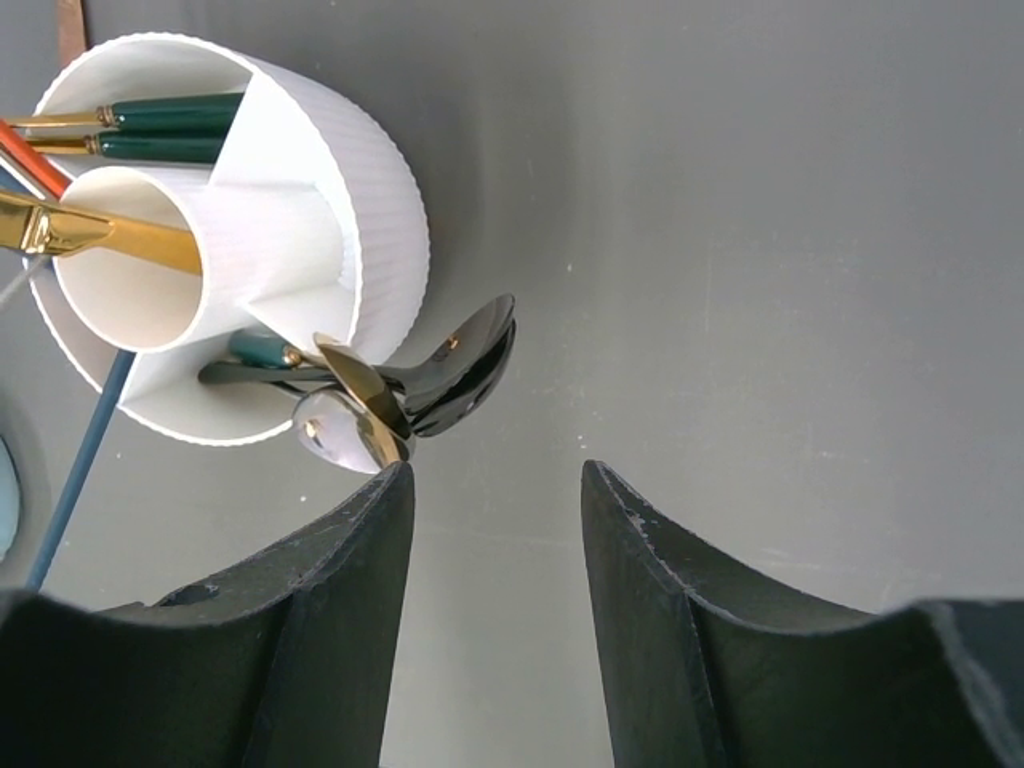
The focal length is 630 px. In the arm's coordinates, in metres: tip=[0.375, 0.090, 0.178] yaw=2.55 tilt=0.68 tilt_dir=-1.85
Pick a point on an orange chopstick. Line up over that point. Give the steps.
Orange chopstick: at (40, 168)
Where the gripper would land: (582, 356)
Offset right in the image ≈ -0.186 m
Offset up in the image ≈ 0.079 m
Image right, in the arm's axes = (cos(yaw), sin(yaw)) = (cos(2.55), sin(2.55)) = (-0.830, 0.558)
Image up, in the arm's axes = (-sin(yaw), cos(yaw)) = (-0.558, -0.830)
Move = offset right × image right + offset up × image up = -0.186 × (-0.830, 0.558) + 0.079 × (-0.558, -0.830) = (0.110, -0.169) m
Goal = tip + move = (0.375, 0.090) + (0.110, -0.169) = (0.485, -0.079) m
Distance to move = √(0.110² + (-0.169)²) = 0.202 m
Lined up to begin with (within 0.02 m)? 0.202 ≥ 0.02, so no
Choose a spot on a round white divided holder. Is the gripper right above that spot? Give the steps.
Round white divided holder: at (308, 220)
Where the gripper would land: (582, 356)
Offset right in the image ≈ -0.105 m
Offset up in the image ≈ 0.062 m
Image right, in the arm's axes = (cos(yaw), sin(yaw)) = (cos(2.55), sin(2.55)) = (-0.830, 0.558)
Image up, in the arm's axes = (-sin(yaw), cos(yaw)) = (-0.558, -0.830)
Move = offset right × image right + offset up × image up = -0.105 × (-0.830, 0.558) + 0.062 × (-0.558, -0.830) = (0.053, -0.110) m
Goal = tip + move = (0.375, 0.090) + (0.053, -0.110) = (0.428, -0.020) m
Distance to move = √(0.053² + (-0.110)²) = 0.122 m
Lined up (within 0.02 m)? 0.122 ≥ 0.02, so no
